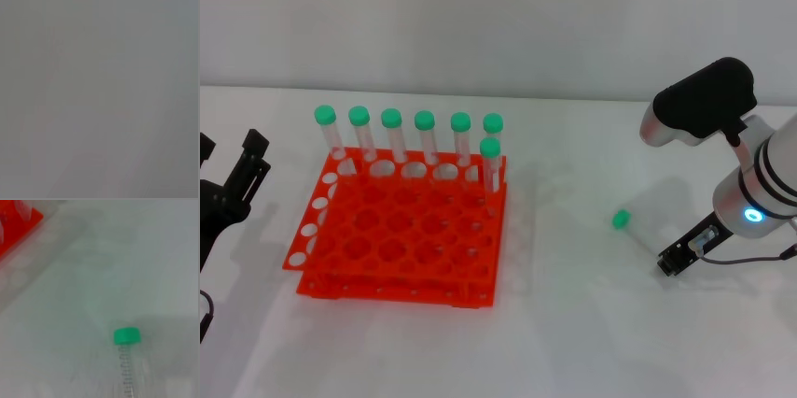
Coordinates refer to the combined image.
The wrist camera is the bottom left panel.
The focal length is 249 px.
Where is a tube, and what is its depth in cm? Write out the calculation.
Pixel: (127, 336)
Endpoints: (120, 365), (147, 360)
Size in the image = sqrt((147 - 120)^2 + (365 - 360)^2) = 27 px
True size: about 2.6 cm
Depth = focal length * true size / size in the image = 249 * 2.6 / 27 = 24.0 cm
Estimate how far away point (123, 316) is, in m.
0.250
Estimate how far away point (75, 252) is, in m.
0.279
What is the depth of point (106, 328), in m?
0.244
